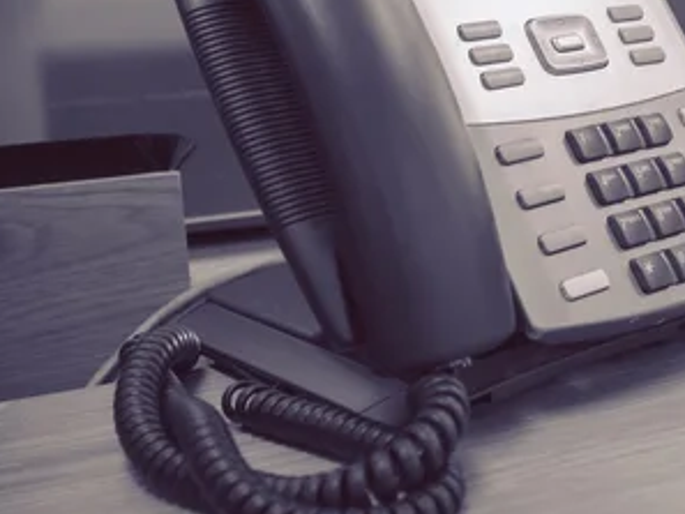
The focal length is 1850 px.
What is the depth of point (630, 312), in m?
0.619
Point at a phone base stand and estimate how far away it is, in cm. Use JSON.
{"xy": [305, 367], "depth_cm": 60.6}
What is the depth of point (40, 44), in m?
0.816
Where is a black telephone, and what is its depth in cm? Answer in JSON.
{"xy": [427, 137], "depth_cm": 58.2}
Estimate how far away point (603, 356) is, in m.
0.649
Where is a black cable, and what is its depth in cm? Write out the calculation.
Position in the image: (294, 508)
Edge pixels: (114, 411), (460, 508)
Size in pixels = √((460 - 114)² + (508 - 411)²) = 359 px
True size ≈ 10.5 cm
Distance from the camera = focal length × true size / size in pixels = 1850 × 10.5 / 359 = 54.1 cm
